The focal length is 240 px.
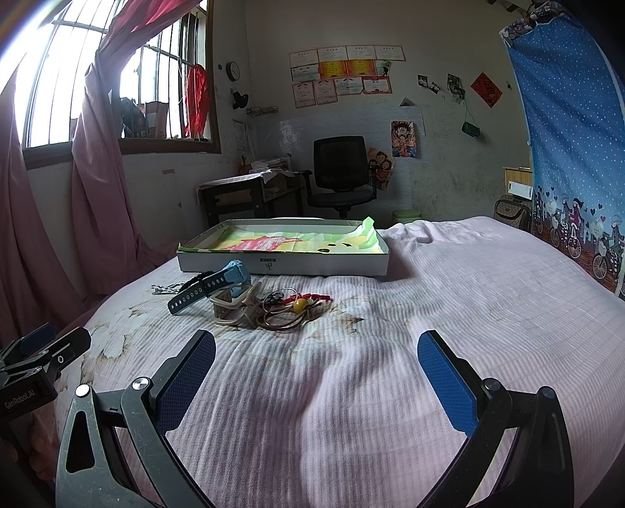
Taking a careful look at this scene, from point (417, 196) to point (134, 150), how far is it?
2296 millimetres

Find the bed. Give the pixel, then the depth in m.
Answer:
(429, 312), 0.247 m

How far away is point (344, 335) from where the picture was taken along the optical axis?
21.6 centimetres

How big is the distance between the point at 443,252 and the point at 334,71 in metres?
2.31

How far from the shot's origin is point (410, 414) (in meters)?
0.13

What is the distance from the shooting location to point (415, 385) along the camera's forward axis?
14.8 cm

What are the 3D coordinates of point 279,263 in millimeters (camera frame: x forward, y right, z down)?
(354, -52, 0)

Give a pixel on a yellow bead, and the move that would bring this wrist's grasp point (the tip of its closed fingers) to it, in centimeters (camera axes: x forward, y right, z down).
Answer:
(299, 305), offset (13.6, -1.7, 1.0)

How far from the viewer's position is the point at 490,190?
77.41 inches

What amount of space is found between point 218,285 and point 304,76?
8.061 ft

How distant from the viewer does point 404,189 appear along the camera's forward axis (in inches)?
84.71

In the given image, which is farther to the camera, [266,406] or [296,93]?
[296,93]

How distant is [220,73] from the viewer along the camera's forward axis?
53.25 inches

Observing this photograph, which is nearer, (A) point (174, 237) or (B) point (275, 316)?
(B) point (275, 316)

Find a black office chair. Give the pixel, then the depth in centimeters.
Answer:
[340, 172], 193.3 centimeters

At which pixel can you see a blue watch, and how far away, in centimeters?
(231,278), 27.6 centimeters

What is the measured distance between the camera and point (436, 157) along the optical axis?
6.476 feet

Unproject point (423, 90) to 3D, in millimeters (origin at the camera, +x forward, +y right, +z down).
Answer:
(1729, 1074, -1705)

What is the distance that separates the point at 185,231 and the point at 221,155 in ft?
2.31

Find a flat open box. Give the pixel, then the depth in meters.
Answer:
[284,263], 0.354 meters

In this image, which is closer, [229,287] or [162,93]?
[229,287]

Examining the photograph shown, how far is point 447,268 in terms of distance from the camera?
0.36 metres

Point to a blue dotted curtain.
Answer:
(566, 136)
